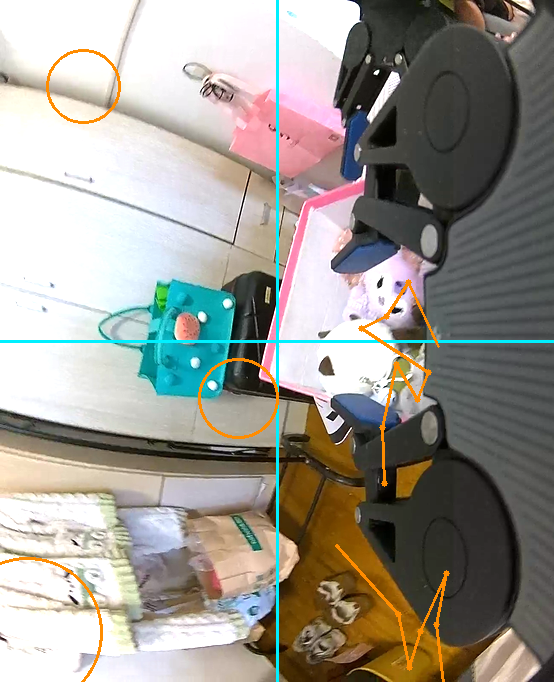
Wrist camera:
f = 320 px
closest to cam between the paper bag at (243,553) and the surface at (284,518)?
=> The paper bag at (243,553).
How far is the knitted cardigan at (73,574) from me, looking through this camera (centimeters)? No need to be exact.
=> Roughly 52 cm.
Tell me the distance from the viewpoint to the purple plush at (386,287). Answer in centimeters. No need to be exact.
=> Roughly 30 cm.
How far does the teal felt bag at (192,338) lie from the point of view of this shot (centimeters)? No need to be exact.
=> Roughly 79 cm.
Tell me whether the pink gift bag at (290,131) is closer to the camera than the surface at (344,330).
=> No.
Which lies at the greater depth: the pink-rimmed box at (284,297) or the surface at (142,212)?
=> The surface at (142,212).
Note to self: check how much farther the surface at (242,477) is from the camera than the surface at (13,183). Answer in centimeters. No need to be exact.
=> Roughly 59 cm.
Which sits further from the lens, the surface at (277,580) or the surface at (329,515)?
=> The surface at (329,515).
